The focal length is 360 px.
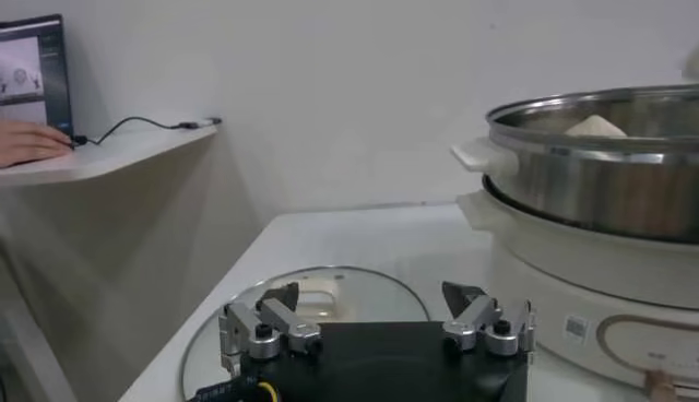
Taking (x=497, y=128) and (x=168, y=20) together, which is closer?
(x=497, y=128)

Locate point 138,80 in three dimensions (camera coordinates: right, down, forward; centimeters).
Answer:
(-45.0, -26.0, 74.5)

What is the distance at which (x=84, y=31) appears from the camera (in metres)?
0.725

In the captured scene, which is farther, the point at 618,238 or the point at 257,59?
the point at 257,59

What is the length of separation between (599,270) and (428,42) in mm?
500

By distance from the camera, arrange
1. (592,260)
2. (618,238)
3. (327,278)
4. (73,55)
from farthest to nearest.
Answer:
(73,55) → (327,278) → (592,260) → (618,238)

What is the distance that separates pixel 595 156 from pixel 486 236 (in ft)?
1.158

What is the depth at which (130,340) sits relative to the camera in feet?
3.296

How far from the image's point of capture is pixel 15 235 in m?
0.923

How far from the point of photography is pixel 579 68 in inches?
24.45

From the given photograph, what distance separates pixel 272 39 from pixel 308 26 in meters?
0.074

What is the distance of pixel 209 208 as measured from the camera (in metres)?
0.824

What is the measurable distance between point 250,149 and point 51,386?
2.529 ft

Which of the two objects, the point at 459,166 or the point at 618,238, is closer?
the point at 618,238

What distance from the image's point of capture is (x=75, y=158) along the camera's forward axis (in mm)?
515

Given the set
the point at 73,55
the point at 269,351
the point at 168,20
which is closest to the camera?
the point at 269,351

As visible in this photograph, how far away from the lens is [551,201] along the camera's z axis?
0.295 metres

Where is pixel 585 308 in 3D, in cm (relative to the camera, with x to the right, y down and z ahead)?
(19.6, 8.7, 29.9)

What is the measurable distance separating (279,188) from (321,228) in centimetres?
15.6

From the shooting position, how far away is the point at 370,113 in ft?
2.307

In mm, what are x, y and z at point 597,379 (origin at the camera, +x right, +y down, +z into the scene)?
(220, 157, 319)

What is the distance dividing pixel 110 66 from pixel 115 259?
0.471 meters

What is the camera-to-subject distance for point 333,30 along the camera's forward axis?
0.657 meters
